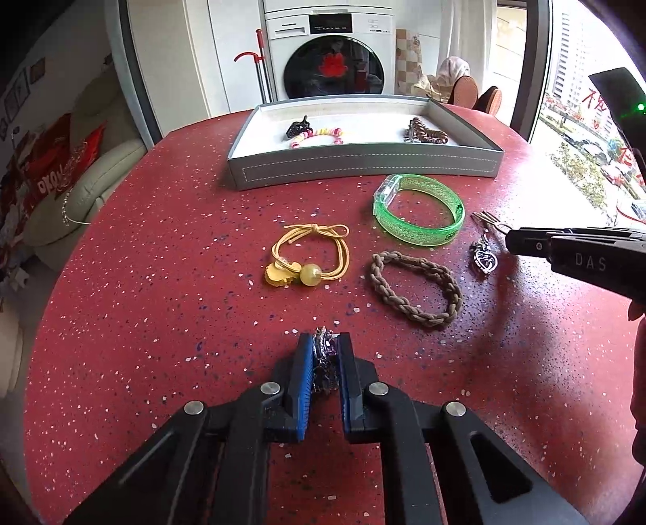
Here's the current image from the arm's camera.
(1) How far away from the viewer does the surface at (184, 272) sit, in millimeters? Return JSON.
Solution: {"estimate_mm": 169}
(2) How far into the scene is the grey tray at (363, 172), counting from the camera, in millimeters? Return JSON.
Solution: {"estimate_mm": 219}
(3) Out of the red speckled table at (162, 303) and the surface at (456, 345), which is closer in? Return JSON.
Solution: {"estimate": "surface at (456, 345)"}
